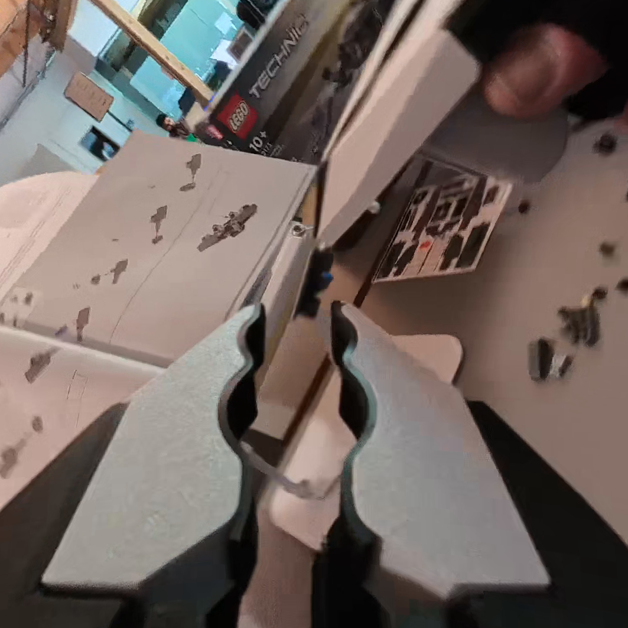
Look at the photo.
**Find how much deeper the sticker sheet @ [438, 231] is than the surface at [18, 215] in this image. [centimeters] Just the number.**
10.8

**The instruction booklet @ [132, 268] — depth (centimeters)? Just the number.**
38.4

**Is the set box @ [316, 47] at a shallower depth than the surface at [319, 560]? Return a boolean.**
false

**When you look at this photo, can you tell me which of the two, the surface at [254, 140] or the surface at [273, 306], is positioned farther away from the camera that took it?**
surface at [254, 140]

**Need depth of the surface at [515, 322] from the camera. [centimeters] Just the number.**
40.9

**Guess how far the surface at [414, 96] is from the lens. [centimeters] Just the number.**
12.9

**Quick sanity check: the surface at [140, 292] more than 17 centimeters out from the camera? Return a boolean.**
true

